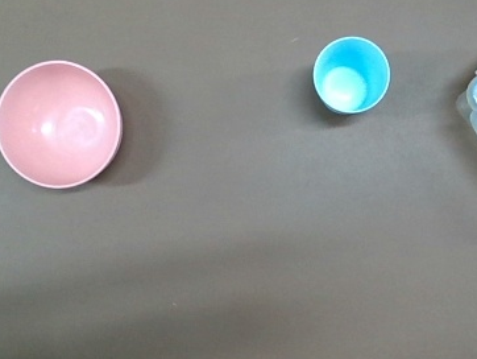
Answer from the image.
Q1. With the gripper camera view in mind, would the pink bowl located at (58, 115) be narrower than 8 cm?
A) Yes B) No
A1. B

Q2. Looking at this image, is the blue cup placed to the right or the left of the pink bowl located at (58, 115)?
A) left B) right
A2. B

